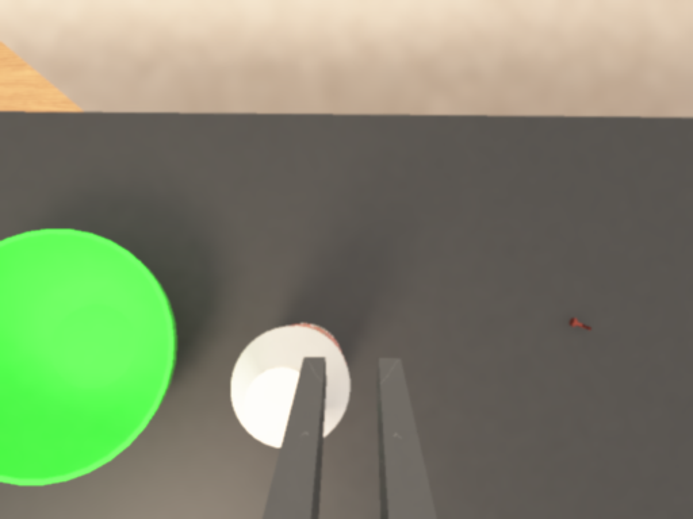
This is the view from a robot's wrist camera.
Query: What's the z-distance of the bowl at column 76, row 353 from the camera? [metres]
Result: The estimated depth of the bowl at column 76, row 353 from the camera is 0.318 m.
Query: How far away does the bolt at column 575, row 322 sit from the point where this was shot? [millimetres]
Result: In this image, the depth of the bolt at column 575, row 322 is roughly 334 mm.
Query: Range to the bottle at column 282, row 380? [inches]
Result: Relative to the camera, the bottle at column 282, row 380 sits at a depth of 6.9 in.
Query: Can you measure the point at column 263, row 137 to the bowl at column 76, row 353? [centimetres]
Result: The 3D distance between the point at column 263, row 137 and the bowl at column 76, row 353 comes to 22.5 cm.
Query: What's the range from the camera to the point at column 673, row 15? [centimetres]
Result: Looking through the camera, the point at column 673, row 15 is about 66.7 cm away.
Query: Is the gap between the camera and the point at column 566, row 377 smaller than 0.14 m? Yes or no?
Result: No
